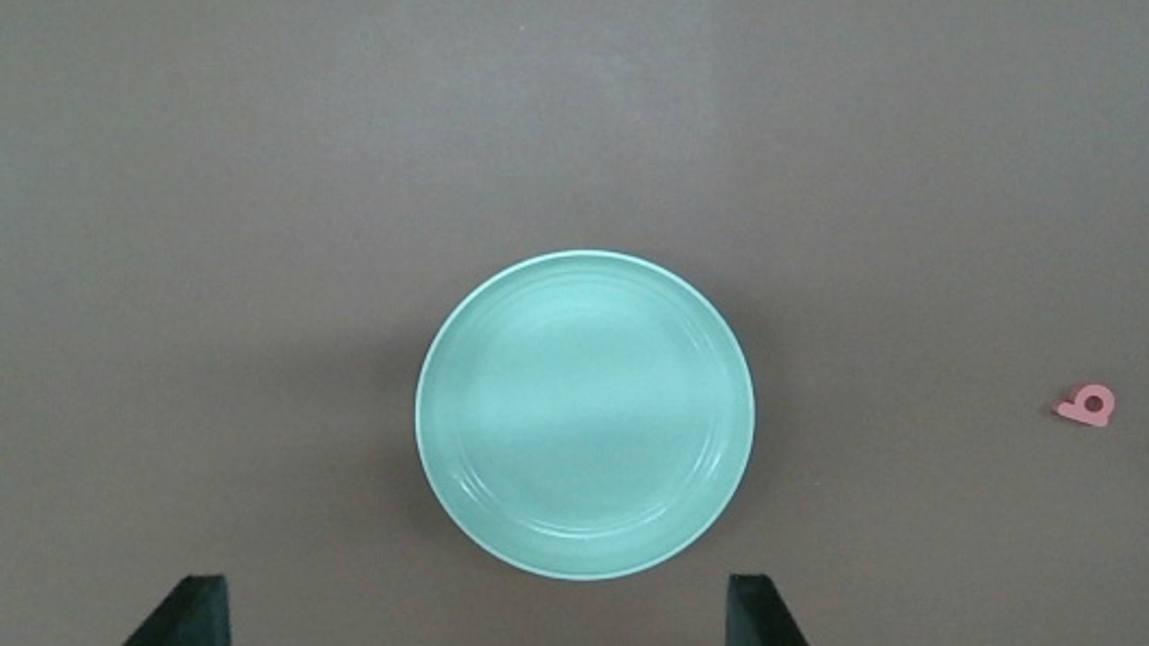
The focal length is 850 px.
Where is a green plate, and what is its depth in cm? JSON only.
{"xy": [586, 394], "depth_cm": 50.8}
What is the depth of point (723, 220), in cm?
50.3
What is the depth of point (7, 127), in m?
0.498
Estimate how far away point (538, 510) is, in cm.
51.2
